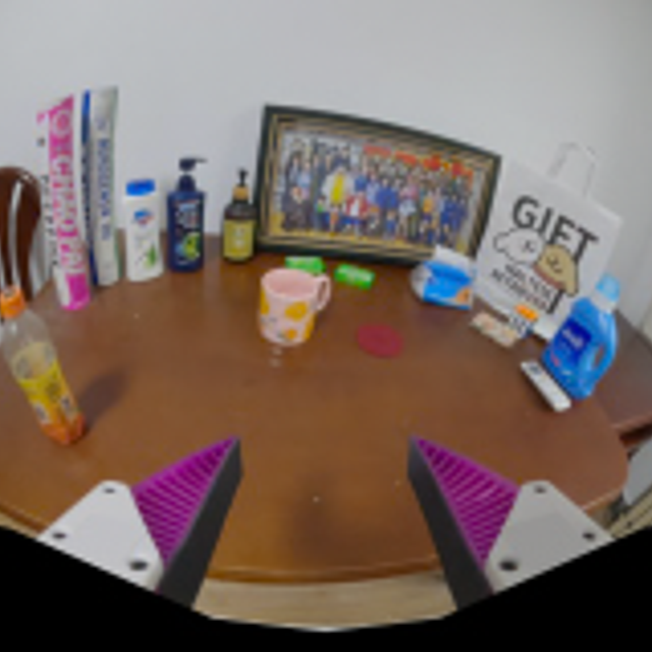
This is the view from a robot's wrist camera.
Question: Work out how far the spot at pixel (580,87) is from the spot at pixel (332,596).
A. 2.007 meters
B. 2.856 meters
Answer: A

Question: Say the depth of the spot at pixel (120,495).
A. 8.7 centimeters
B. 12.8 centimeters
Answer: A

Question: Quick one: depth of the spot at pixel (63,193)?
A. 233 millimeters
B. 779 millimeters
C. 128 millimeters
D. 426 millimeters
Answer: D

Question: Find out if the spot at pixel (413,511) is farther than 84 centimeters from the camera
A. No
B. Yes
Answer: A

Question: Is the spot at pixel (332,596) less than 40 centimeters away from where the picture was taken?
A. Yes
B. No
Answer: B

